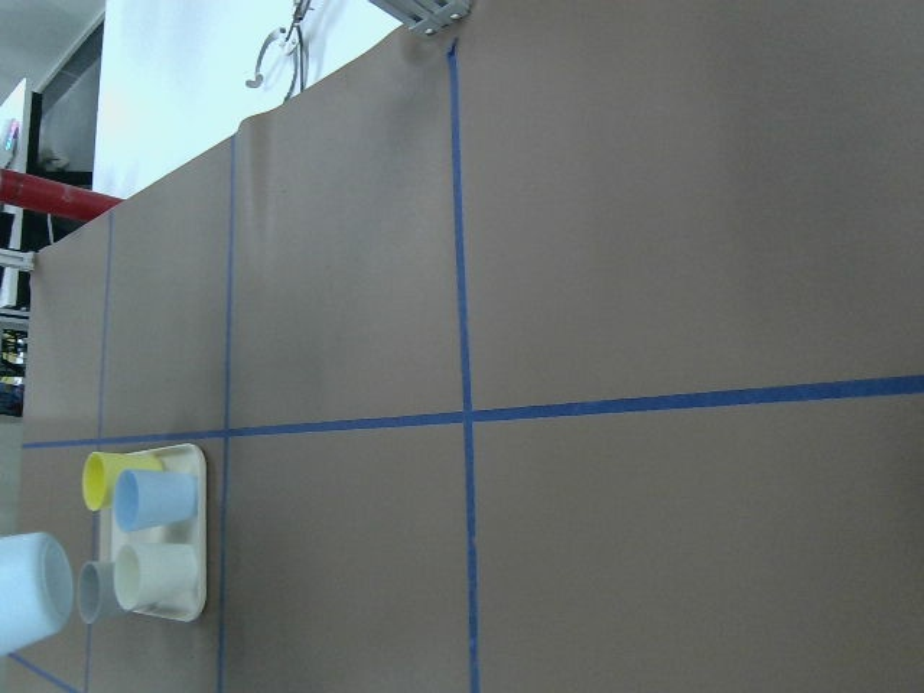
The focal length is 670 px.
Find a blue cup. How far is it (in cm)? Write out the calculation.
Position in the image: (152, 498)
Edges: (114, 500), (197, 500)
Apparent size = 197 - 114 = 83 px
Actual size ≈ 9.9 cm
Depth = focal length * actual size / apparent size = 670 * 9.9 / 83 = 79.9 cm
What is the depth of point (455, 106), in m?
0.624
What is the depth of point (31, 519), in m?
1.266
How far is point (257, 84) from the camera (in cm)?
105.1
